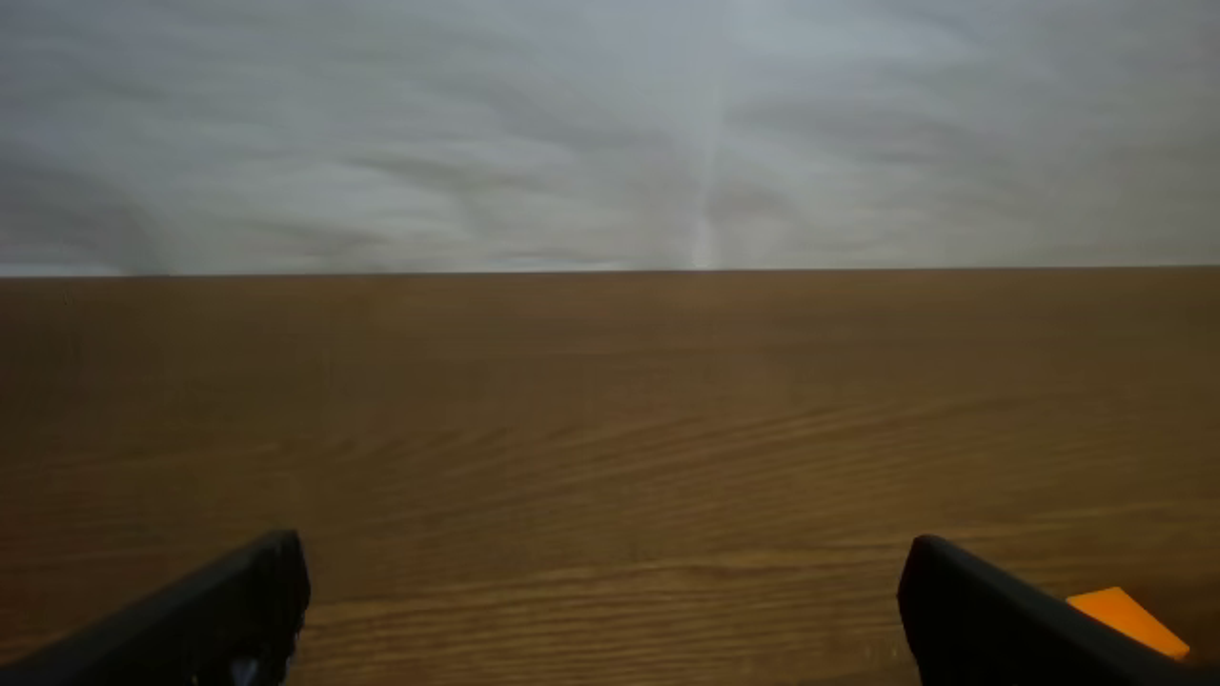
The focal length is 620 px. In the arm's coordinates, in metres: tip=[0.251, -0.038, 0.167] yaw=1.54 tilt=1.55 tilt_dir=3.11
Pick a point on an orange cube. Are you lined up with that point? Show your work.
Orange cube: at (1129, 616)
Spot straight below the gripper: below the image
Error right in the image ~ 0.271 m
Error up in the image ~ 0.155 m
Image right, in the arm's axes = (cos(yaw), sin(yaw)) = (cos(1.54), sin(1.54)) = (0.031, 1.000)
Image up, in the arm's axes = (-sin(yaw), cos(yaw)) = (-1.000, 0.031)
Move = error right * image right + error up * image up = 0.271 * (0.031, 1.000) + 0.155 * (-1.000, 0.031) = (-0.147, 0.276) m
Goal = tip + move = (0.251, -0.038) + (-0.147, 0.276) = (0.104, 0.238) m
Distance to move = sqrt((-0.147)**2 + 0.276**2) = 0.313 m
Lined up (within 0.02 m)? 0.313 >= 0.02, so no
